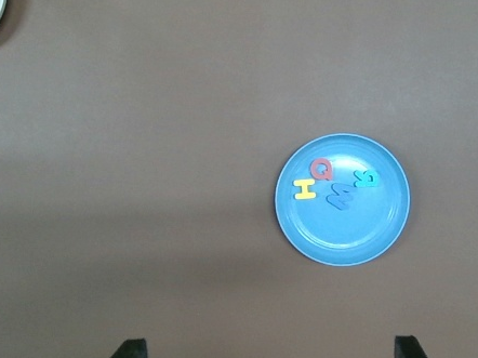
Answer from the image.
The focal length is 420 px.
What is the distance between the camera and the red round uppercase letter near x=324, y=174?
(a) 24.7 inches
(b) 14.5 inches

(a)

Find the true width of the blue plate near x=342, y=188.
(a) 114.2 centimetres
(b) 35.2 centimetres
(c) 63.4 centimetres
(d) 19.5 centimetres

(d)

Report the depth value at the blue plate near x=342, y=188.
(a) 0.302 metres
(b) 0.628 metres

(b)

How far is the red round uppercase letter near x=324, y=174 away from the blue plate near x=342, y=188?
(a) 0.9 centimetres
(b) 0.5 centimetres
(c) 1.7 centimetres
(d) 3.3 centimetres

(d)

